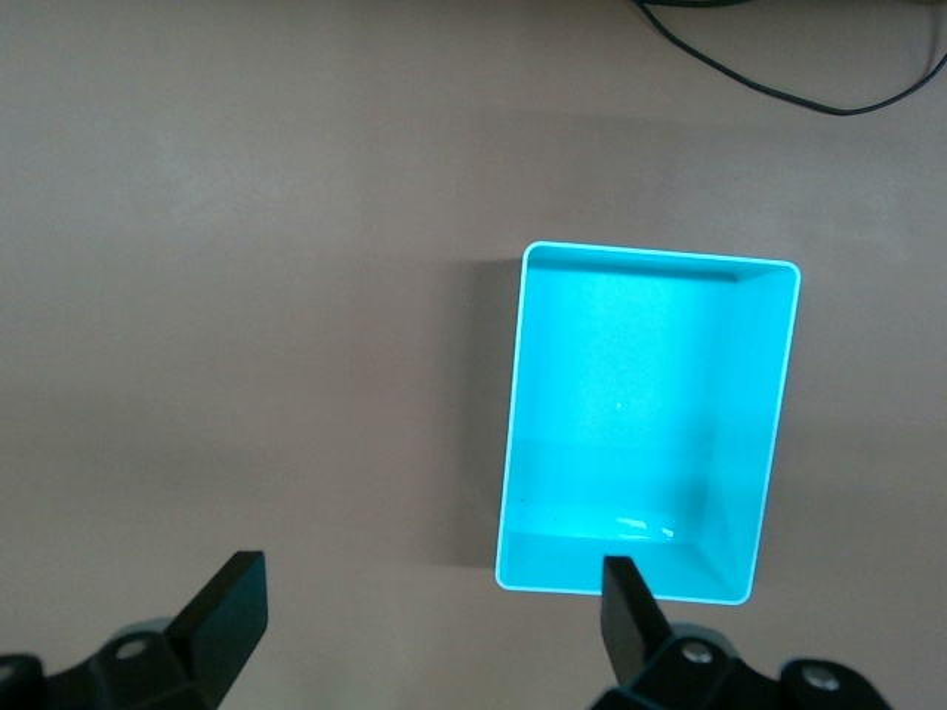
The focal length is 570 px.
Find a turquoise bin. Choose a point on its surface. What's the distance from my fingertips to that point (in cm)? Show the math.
Where the fingertips would meet: at (439, 565), depth ≈ 16.4 cm
Turquoise bin: at (653, 358), depth ≈ 57.1 cm
Ahead = object depth - fingertip depth = 57.1 - 16.4 = 40.7 cm
Right of the fingertips ≈ 18.6 cm
Down from the fingertips ≈ -5.8 cm
Distance = √(ahead² + right² + down²) = √(40.7² + 18.6² + (-5.8)²) = 45.1 cm
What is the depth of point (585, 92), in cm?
53.6
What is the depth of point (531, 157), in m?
0.544
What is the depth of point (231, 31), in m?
0.529
